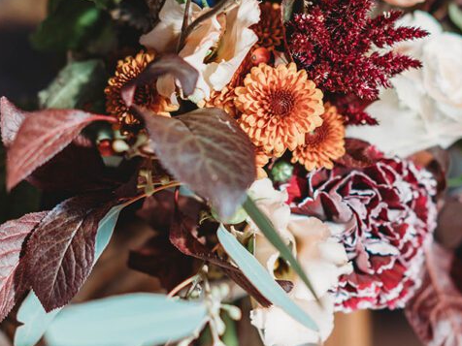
What's the camera depth reading for the burgundy carnation?
a. 128.9 inches b. 71.1 inches c. 21.6 inches d. 39.2 inches
c
Could you tell me the width of the burgundy carnation?
a. 1.8 inches b. 2.6 inches
b
What is the depth value of the red amaranthus plume?
a. 41.2 inches b. 20.4 inches
b
Report the point-to-point distance between the burgundy carnation at x=374, y=223 and the red amaranthus plume at x=350, y=36.
a. 1.8 inches b. 1.1 inches c. 2.9 inches
c
